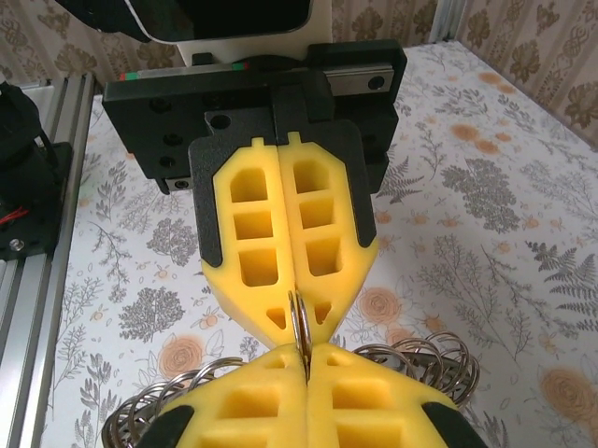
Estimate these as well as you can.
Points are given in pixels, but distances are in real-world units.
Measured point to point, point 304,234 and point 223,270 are 0.025 metres apart.
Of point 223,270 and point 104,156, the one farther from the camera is point 104,156.
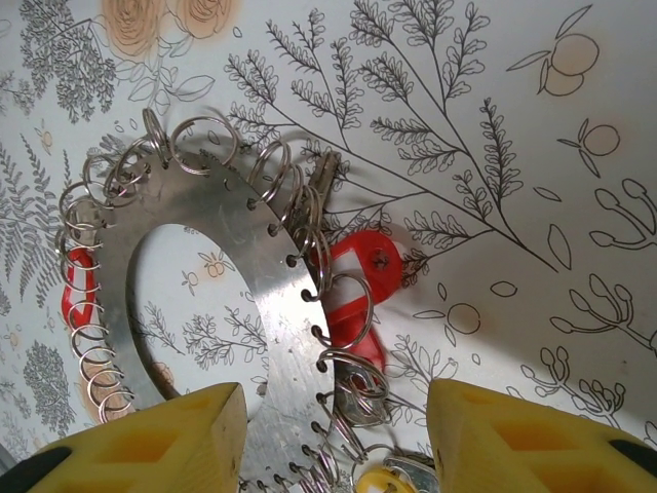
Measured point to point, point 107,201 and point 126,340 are 0.067 metres apart.
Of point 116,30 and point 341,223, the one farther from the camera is point 116,30.
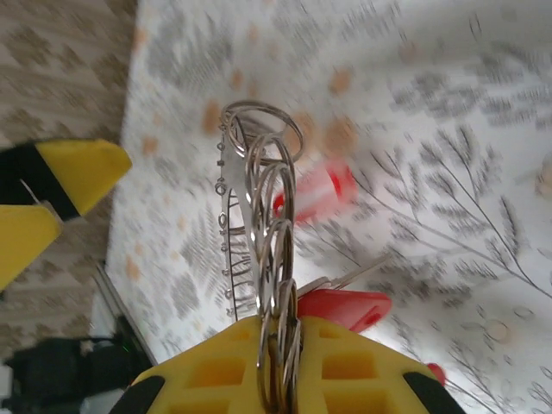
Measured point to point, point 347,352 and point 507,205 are 0.118 metres apart.
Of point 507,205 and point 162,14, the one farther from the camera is point 162,14.
